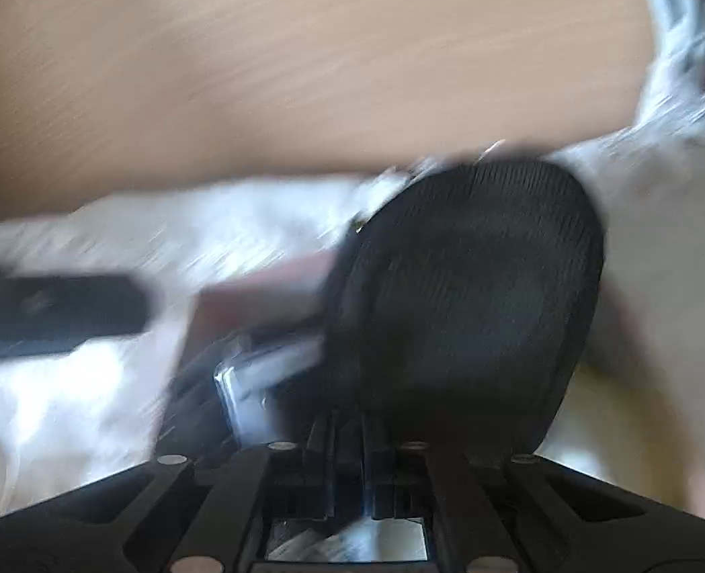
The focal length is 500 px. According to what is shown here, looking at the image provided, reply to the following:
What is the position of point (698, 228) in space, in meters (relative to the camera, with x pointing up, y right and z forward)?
(0.035, 0.193, 0.229)

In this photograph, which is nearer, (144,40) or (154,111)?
(144,40)

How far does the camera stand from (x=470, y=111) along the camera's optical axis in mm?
279

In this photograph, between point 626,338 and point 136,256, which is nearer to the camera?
point 626,338

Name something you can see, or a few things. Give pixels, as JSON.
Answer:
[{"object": "black pouch", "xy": [473, 294]}]

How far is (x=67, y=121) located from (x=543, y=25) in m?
0.318

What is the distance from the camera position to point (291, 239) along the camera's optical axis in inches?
11.34

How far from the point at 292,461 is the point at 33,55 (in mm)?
336

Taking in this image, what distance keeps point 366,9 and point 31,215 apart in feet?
1.027

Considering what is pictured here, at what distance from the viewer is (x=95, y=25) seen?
257 millimetres

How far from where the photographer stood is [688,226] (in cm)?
23.1

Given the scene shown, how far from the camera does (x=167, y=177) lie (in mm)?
330

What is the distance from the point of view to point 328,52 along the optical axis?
26.6 cm

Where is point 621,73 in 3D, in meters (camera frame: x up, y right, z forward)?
(0.128, 0.159, 0.246)

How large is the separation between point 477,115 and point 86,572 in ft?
0.956

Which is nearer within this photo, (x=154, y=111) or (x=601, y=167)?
(x=601, y=167)

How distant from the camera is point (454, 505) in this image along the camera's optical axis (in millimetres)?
72

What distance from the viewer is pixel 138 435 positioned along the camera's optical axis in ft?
0.906
